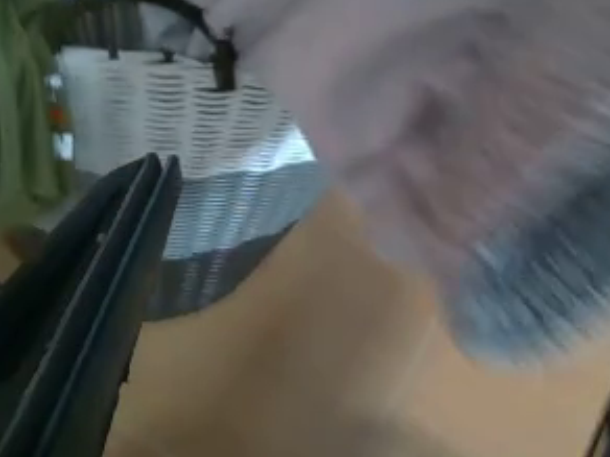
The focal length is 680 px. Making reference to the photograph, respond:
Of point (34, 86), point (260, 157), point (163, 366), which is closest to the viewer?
point (34, 86)

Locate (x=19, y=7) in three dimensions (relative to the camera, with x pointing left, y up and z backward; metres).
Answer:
(0.191, 0.150, -0.473)

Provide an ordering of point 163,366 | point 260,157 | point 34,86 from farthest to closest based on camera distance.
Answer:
1. point 163,366
2. point 260,157
3. point 34,86

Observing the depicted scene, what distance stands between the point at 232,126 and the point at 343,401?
450 millimetres

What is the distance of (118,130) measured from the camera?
57.1cm

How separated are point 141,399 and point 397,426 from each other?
1.063ft

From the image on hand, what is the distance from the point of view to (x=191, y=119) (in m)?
0.575

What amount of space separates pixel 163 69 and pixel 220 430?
19.29 inches

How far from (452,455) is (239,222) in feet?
1.402

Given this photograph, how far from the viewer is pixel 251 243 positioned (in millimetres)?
810

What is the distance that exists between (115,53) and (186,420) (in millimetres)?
495

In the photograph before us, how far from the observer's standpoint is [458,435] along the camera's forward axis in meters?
0.905

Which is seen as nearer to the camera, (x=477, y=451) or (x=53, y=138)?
(x=53, y=138)

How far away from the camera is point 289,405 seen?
0.882m

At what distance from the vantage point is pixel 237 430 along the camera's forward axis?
33.61 inches

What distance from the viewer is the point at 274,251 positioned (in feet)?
3.232

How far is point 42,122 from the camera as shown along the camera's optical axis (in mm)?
508

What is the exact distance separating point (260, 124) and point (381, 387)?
460 mm

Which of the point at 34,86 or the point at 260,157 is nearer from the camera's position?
the point at 34,86

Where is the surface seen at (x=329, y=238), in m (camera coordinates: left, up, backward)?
(-0.036, -0.013, -1.015)

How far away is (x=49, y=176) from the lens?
1.734 ft

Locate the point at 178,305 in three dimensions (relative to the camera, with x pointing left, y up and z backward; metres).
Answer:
(0.157, -0.095, -0.883)

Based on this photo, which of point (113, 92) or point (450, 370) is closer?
point (113, 92)
